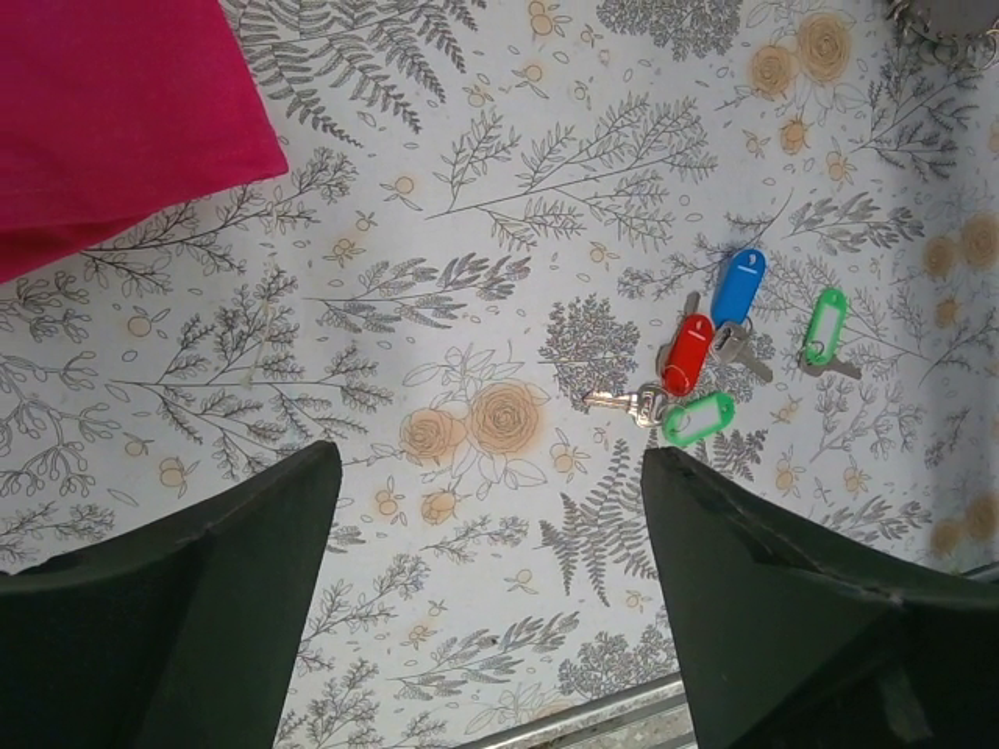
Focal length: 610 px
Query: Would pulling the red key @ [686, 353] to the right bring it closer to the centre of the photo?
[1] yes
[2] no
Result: 2
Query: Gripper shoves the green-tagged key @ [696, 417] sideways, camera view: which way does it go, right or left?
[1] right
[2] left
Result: 1
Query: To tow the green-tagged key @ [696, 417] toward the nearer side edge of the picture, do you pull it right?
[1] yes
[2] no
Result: 1
